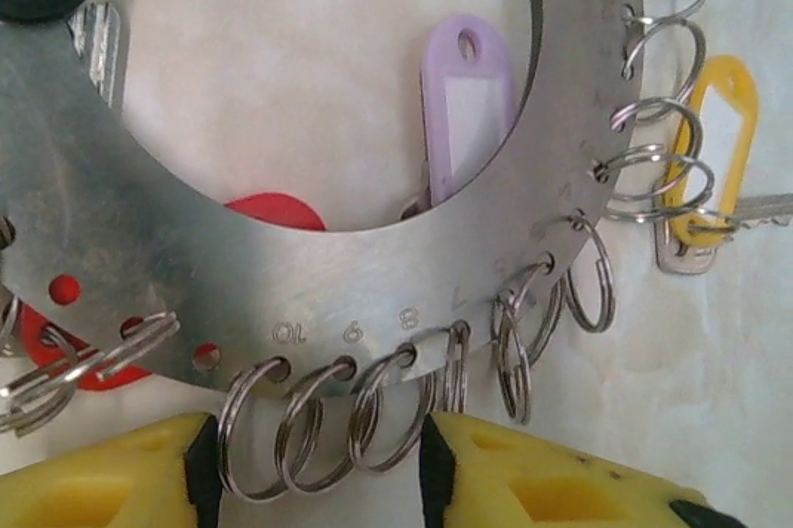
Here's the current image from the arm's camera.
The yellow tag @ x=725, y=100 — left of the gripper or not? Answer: no
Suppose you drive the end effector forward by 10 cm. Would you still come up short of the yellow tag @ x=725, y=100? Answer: no
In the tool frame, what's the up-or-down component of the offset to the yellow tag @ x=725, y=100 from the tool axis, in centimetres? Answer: Approximately 3.8 cm up.
